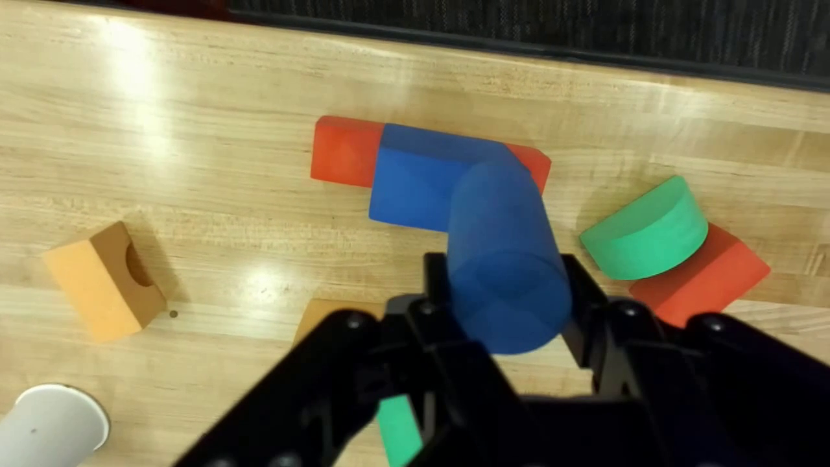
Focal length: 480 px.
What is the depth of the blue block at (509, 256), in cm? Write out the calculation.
Actual span ≈ 3.4 cm
Endpoints: (448, 268), (556, 247)
Apparent span = √((556 − 448)² + (268 − 247)²) = 110 px
Distance = focal length × actual span / apparent span = 480 × 3.4 / 110 = 14.8 cm
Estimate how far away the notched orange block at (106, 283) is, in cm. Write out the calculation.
Actual span ≈ 7.7 cm
Endpoints: (79, 234), (133, 332)
Apparent span = √((133 − 79)² + (332 − 234)²) = 112 px
Distance = focal length × actual span / apparent span = 480 × 7.7 / 112 = 33.0 cm
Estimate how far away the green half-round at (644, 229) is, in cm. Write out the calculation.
Actual span ≈ 5.2 cm
Endpoints: (629, 204), (669, 269)
Apparent span = √((669 − 629)² + (269 − 204)²) = 76 px
Distance = focal length × actual span / apparent span = 480 × 5.2 / 76 = 32.8 cm
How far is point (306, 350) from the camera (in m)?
0.105
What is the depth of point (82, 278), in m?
0.327
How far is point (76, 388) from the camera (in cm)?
40.8
